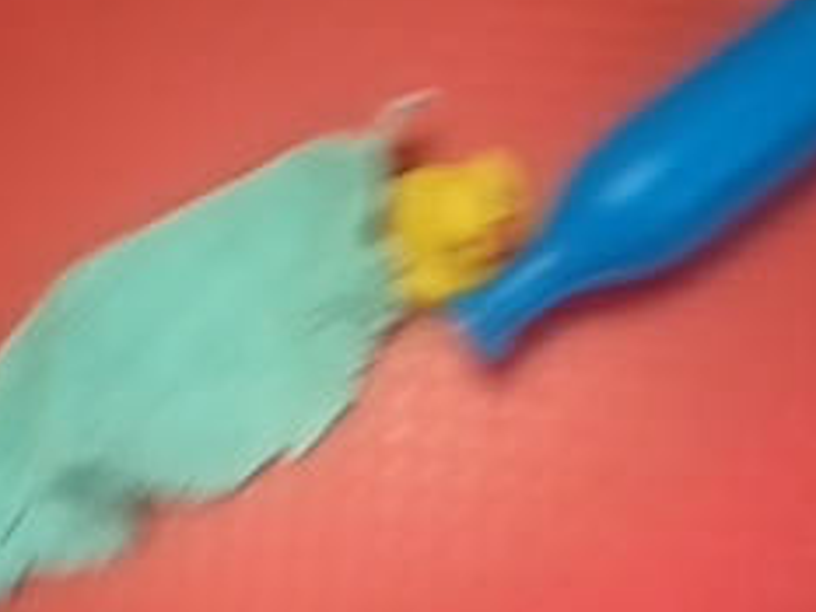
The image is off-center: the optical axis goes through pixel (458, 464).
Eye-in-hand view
Input: How is the blue bottle positioned relative to the camera? Give its x, y, z in inches, where the axes are x right, y down, z forward.
Output: (2.9, -3.3, 9.7)
Input: What would the coordinates of the yellow duck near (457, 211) be in the camera's reference frame (x right, y down, z forward), in inches?
Output: (0.0, -2.2, 10.0)
